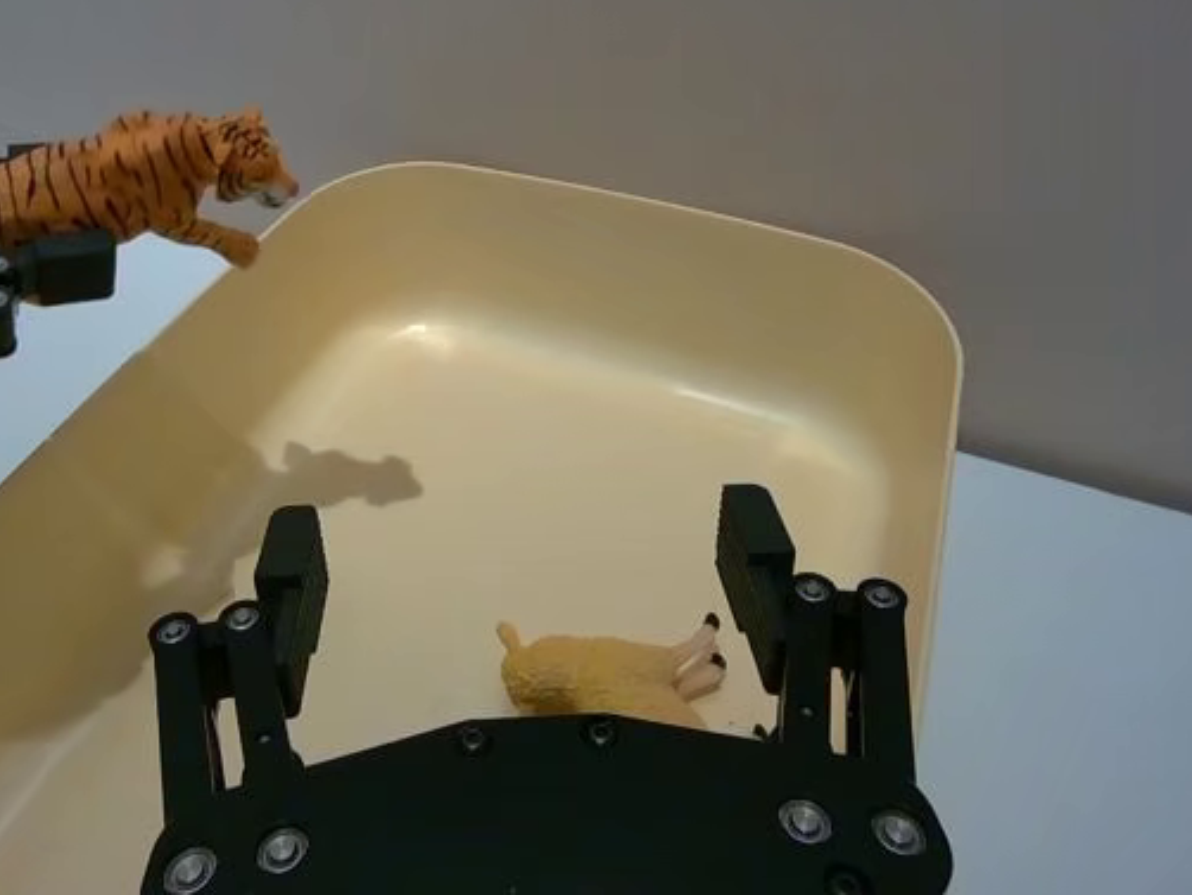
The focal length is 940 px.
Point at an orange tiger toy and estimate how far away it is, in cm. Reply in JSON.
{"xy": [129, 181], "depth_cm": 22.5}
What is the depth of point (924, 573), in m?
0.239
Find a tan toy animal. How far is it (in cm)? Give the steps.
Pixel: (556, 675)
Opposite edges: (504, 679), (722, 669)
Apparent span = √((722 − 504)² + (679 − 669)²) = 218 px
Real span ≈ 7.0 cm
Depth = focal length × real span ÷ apparent span = 940 × 7.0 ÷ 218 = 30.2 cm
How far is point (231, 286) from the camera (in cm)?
34.1
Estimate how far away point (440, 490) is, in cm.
35.8
